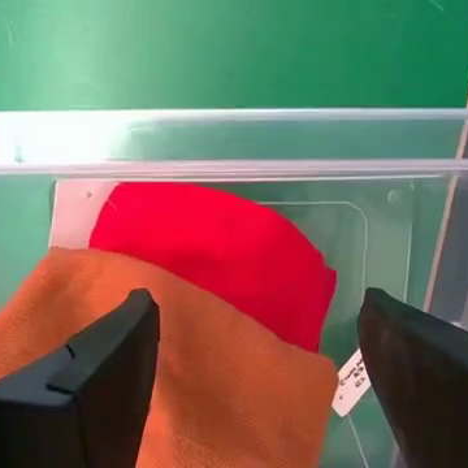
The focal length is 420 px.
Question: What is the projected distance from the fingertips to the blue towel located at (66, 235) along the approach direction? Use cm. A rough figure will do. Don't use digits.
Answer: Not in view.

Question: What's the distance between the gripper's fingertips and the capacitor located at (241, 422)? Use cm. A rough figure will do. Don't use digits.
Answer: No capacitor in this image.

